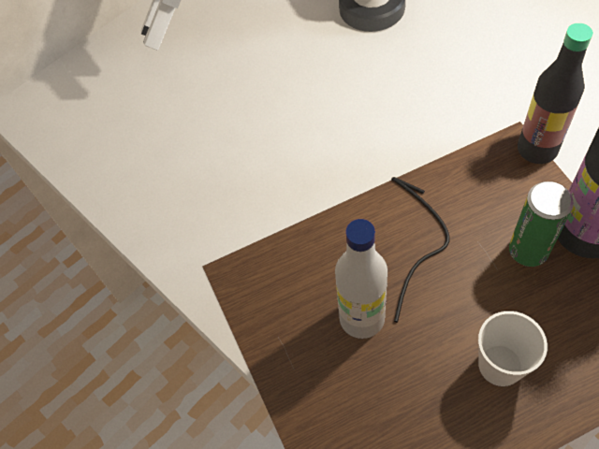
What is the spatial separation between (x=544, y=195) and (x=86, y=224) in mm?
1038

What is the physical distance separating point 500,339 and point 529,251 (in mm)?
122

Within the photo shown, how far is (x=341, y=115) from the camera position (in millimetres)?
1073

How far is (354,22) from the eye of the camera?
3.768 ft

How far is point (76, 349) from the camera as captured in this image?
175.1cm

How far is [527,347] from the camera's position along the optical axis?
82.3cm

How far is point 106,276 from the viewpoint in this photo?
1.69 m

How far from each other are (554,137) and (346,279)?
39.3 centimetres

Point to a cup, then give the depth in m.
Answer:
(510, 347), 0.854 m

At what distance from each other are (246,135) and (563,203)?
1.606ft

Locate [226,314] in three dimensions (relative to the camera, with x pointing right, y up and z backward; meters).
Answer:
(-0.099, -0.122, -0.919)

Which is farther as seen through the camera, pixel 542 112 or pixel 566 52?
pixel 542 112

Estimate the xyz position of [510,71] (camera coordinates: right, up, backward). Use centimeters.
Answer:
(33.7, 24.4, -108.8)

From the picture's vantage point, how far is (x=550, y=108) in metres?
0.89

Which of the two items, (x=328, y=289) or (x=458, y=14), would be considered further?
(x=458, y=14)

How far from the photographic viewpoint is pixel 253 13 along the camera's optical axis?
1.20 m

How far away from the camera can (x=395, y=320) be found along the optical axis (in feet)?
2.91

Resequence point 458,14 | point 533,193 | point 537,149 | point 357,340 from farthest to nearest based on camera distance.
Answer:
point 458,14 > point 537,149 > point 357,340 > point 533,193
